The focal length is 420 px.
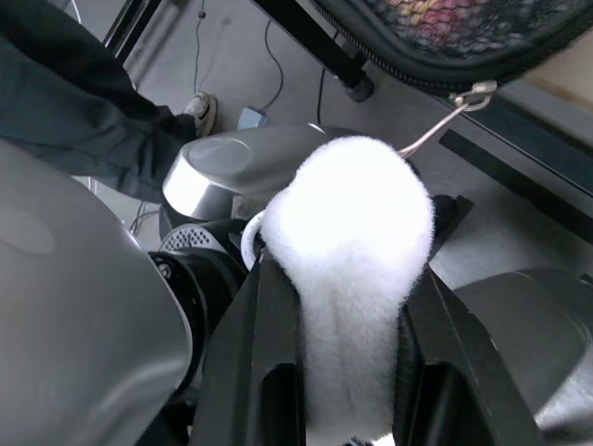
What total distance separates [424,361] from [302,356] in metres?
0.019

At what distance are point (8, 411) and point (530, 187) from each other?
2.862 ft

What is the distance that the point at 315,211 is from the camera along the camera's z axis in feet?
0.233

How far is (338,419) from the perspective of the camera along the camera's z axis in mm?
74

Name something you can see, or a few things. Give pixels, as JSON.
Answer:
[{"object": "thin cord", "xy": [435, 128]}, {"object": "zipper slider", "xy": [477, 90]}]

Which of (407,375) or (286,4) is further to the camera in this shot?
(286,4)

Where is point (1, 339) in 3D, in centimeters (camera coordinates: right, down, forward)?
(-8.4, 3.3, 11.7)

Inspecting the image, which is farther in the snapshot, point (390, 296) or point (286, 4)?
point (286, 4)

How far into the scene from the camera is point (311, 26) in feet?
2.440

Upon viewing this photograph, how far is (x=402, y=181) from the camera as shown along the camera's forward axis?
74 millimetres

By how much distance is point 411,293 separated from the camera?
71 millimetres

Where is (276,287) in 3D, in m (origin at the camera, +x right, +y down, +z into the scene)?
(-0.004, 0.011, 0.072)

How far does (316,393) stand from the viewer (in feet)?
0.234

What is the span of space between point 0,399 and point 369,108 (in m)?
0.942

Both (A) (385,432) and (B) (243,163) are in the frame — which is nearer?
(A) (385,432)

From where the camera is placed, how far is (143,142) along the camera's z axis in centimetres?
88.0

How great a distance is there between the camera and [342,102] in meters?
1.001

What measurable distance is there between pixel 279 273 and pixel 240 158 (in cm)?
28.2
